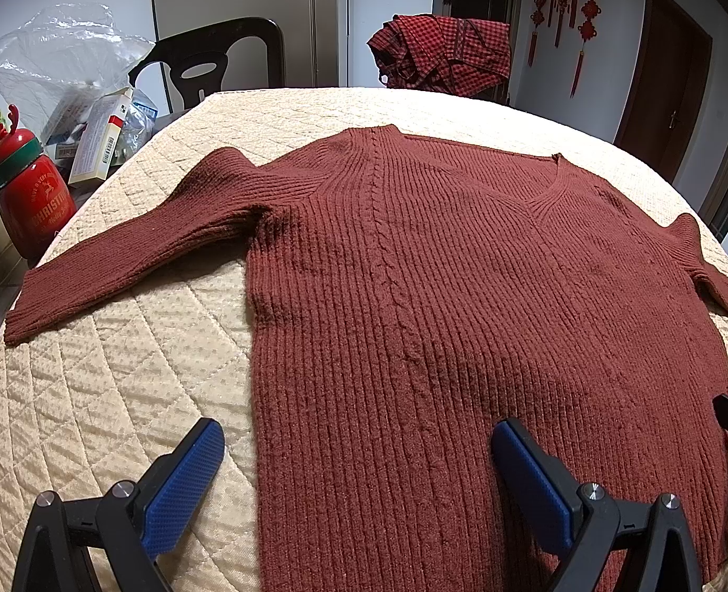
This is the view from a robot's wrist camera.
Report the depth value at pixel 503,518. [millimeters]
82 mm
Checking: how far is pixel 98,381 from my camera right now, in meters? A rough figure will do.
0.12 m
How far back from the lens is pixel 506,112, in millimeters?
451 mm
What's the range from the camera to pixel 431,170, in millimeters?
236 mm
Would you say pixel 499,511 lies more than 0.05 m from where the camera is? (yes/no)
yes
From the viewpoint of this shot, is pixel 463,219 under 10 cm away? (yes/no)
no
